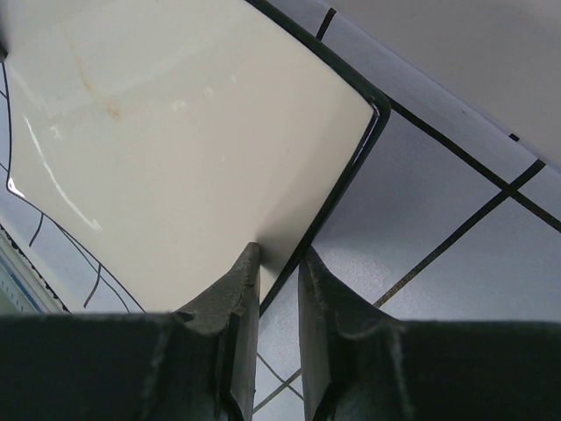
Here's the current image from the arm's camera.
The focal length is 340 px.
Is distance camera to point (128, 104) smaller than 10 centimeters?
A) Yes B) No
B
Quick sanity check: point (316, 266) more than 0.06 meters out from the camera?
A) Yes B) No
A
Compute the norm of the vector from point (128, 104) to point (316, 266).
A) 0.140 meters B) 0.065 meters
A
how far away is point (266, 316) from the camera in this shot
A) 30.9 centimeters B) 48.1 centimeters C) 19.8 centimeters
C
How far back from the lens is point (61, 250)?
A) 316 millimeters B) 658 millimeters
A
